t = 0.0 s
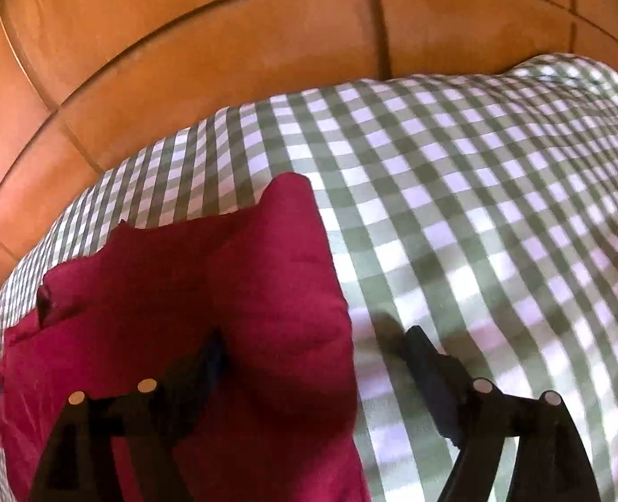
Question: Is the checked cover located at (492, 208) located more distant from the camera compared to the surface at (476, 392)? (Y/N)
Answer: Y

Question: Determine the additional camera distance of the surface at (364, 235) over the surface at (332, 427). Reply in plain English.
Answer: Roughly 0.06 m.

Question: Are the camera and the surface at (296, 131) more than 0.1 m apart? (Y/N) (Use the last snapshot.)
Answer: Y

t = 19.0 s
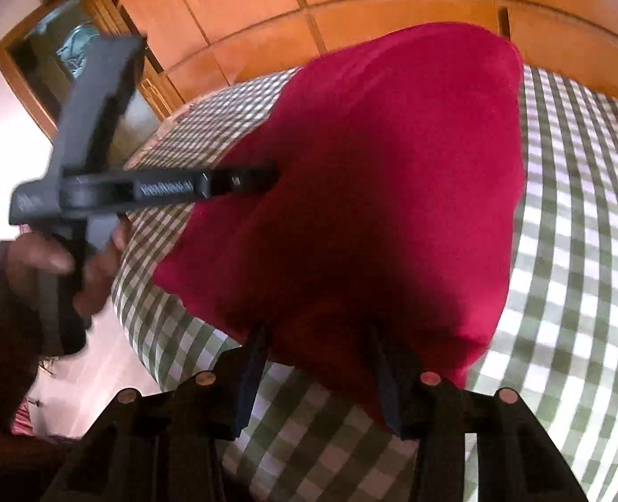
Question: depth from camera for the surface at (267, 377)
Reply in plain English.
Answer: It's about 0.15 m away.

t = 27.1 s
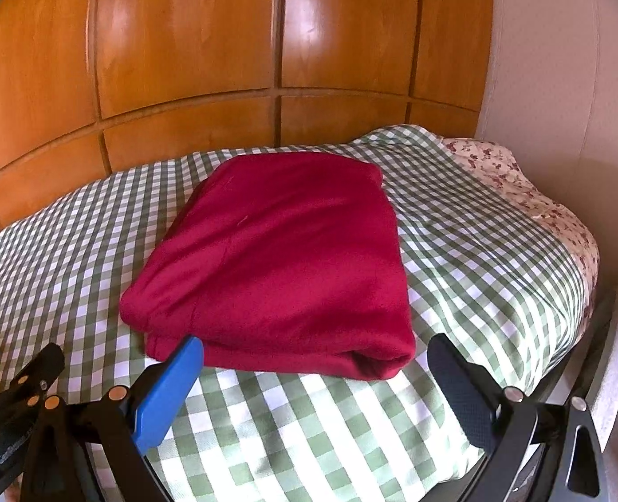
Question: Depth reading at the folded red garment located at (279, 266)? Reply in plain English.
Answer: It's about 0.21 m away.

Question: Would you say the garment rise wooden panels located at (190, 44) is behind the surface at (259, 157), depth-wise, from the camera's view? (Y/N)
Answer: Y

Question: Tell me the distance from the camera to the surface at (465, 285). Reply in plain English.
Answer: Depth: 0.27 m.

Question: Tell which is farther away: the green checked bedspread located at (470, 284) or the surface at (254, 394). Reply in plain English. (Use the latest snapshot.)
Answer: I think the green checked bedspread located at (470, 284).

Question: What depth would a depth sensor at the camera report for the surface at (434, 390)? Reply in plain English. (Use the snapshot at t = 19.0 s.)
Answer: Roughly 0.07 m.

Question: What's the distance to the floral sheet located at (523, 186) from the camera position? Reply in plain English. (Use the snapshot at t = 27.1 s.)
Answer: I'd estimate 0.64 m.

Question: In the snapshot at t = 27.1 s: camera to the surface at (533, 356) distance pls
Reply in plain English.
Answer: Depth: 0.21 m.

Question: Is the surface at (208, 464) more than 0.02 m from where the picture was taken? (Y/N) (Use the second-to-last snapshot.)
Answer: Y

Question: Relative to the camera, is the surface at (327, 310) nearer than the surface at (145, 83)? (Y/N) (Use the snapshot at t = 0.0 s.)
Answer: Y

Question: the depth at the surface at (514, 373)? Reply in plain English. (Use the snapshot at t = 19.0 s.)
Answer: 0.11 m or so.

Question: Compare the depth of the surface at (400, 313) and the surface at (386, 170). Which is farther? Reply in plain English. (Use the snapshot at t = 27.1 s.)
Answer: The farther one is the surface at (386, 170).

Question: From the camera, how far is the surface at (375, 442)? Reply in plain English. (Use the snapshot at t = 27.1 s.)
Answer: Its depth is about 0.15 m.

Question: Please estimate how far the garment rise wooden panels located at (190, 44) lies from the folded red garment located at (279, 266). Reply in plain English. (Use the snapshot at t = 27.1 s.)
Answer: approx 0.53 m

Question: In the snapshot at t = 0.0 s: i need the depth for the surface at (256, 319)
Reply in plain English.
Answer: Around 0.11 m.

